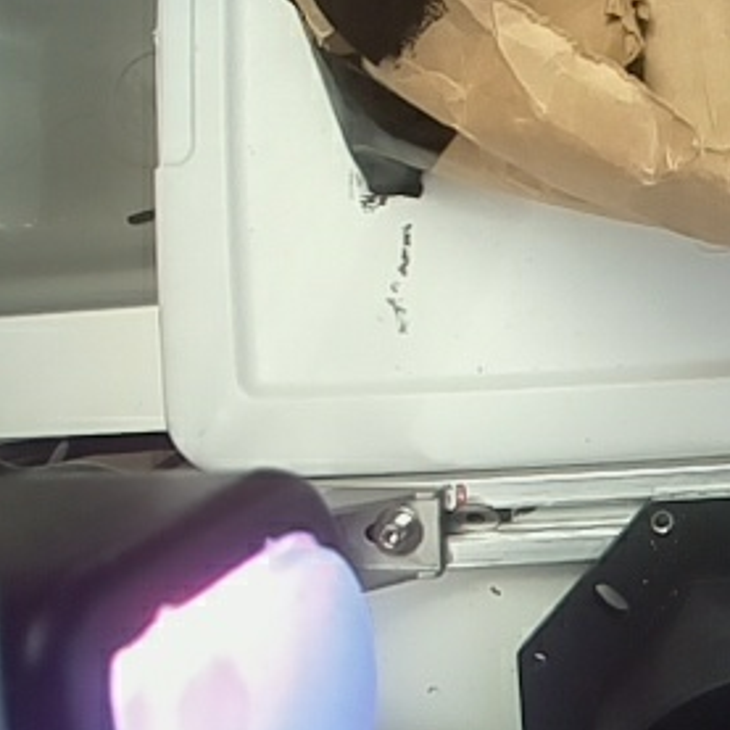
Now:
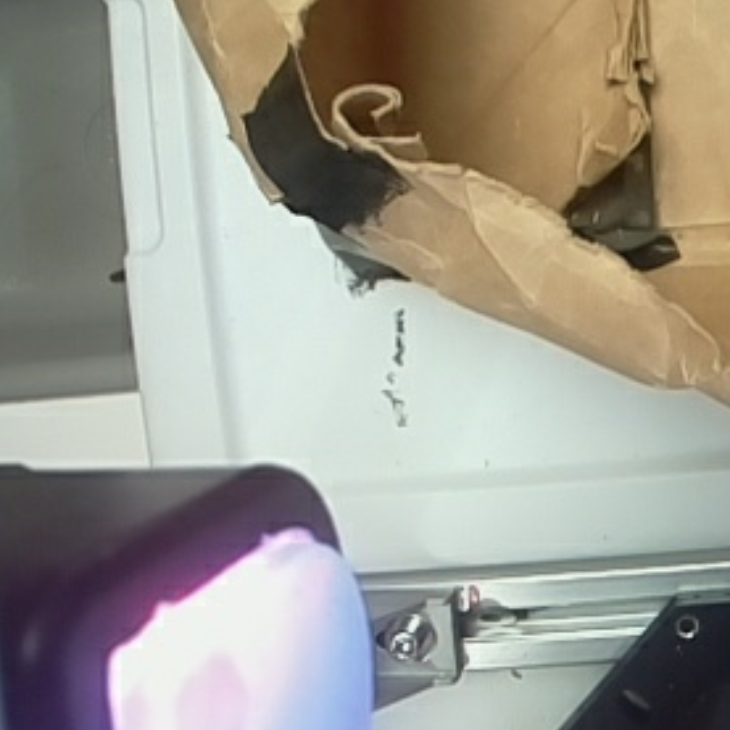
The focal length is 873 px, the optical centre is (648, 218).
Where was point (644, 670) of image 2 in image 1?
[619, 564]
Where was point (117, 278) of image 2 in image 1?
[135, 217]
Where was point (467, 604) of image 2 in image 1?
[454, 502]
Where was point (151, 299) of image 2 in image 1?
[177, 207]
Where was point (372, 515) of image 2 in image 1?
[369, 416]
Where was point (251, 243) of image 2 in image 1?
[275, 160]
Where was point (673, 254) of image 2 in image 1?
hidden
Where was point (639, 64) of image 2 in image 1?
[636, 3]
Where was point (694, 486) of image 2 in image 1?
[673, 394]
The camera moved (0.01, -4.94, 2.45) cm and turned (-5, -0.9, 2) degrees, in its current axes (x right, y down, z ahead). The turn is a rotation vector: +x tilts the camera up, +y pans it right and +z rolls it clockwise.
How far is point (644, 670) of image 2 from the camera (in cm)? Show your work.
Match in image 1: (619, 564)
Lens distortion: too large to triangulate
Depth by eye ≈ 25.8 cm
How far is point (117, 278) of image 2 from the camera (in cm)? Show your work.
Match in image 1: (135, 217)
Lens distortion: too large to triangulate
Depth by eye ≈ 35.5 cm
